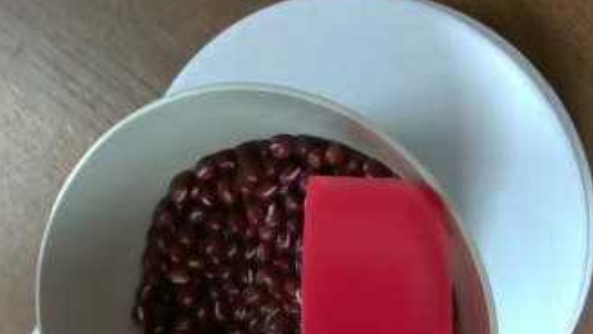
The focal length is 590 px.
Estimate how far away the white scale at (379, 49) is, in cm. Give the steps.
True size ≈ 12.3 cm
Opposite edges: (276, 4), (579, 312)
Size in pixels = √((579 - 276)² + (312 - 4)²) = 432 px
Distance from the camera = focal length · true size / size in pixels = 590 · 12.3 / 432 = 16.8 cm
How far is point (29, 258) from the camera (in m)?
0.264
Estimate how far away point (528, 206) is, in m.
0.160
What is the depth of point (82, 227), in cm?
15.5
